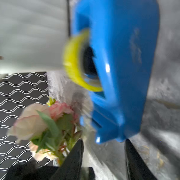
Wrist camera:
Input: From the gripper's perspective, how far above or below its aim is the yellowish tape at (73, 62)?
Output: up: 2.8 in
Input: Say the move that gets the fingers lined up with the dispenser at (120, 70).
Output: right: 0.4 in and up: 2.7 in
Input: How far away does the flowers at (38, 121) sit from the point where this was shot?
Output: about 6.9 in
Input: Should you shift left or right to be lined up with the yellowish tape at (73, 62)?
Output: left
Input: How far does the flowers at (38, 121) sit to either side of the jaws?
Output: left: 4.5 in
